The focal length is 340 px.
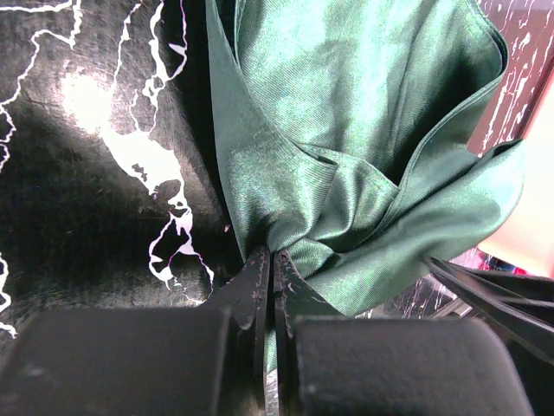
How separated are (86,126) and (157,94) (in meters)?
0.022

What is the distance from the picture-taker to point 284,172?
0.136 metres

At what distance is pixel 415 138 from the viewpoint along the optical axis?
19.7cm

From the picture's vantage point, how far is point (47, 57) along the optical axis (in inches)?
3.17

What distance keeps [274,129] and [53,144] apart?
2.81 inches

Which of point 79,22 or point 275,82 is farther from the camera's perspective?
point 275,82

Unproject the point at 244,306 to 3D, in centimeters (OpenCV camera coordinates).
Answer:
(-0.9, 2.4, 8.5)

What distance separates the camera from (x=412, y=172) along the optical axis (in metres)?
0.191

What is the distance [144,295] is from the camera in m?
0.121

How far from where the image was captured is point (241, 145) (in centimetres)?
12.2

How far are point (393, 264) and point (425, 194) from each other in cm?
4.8

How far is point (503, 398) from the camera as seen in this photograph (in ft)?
0.096

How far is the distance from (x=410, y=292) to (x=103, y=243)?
280 millimetres

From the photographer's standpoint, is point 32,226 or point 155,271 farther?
point 155,271

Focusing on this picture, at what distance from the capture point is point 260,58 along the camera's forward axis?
121 millimetres

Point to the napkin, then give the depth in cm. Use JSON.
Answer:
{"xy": [346, 121], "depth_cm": 16.3}

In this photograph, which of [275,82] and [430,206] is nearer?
[275,82]

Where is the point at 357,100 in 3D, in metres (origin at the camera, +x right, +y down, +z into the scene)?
(0.038, -0.053, 0.163)
